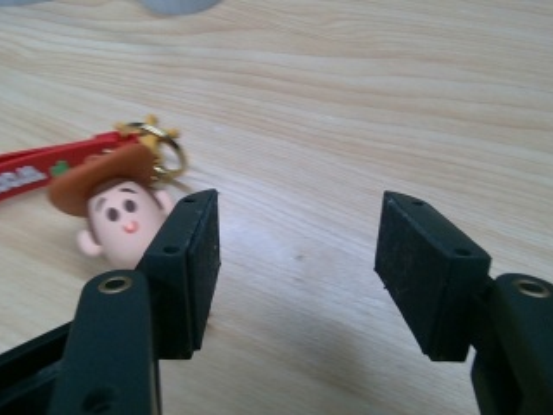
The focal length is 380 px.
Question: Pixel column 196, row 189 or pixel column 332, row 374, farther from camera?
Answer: Pixel column 196, row 189.

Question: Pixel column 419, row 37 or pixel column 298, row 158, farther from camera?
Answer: Pixel column 419, row 37.

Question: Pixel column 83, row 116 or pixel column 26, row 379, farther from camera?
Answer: Pixel column 83, row 116.

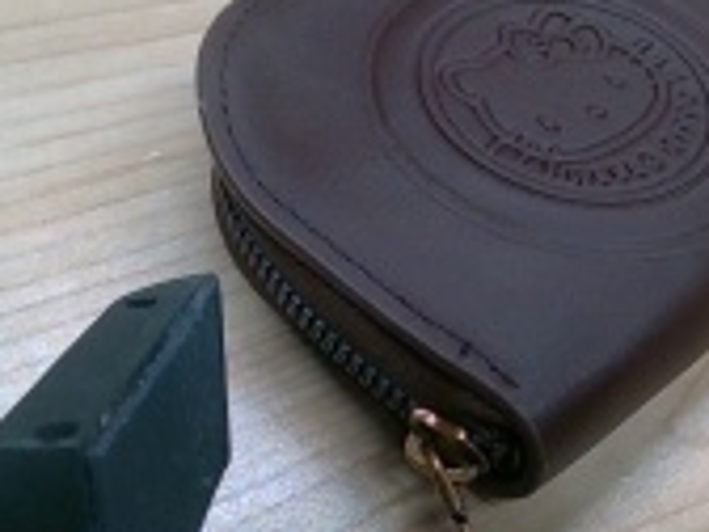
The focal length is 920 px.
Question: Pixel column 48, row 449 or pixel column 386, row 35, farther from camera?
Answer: Pixel column 386, row 35.

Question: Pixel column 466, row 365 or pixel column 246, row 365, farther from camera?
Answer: Pixel column 246, row 365.

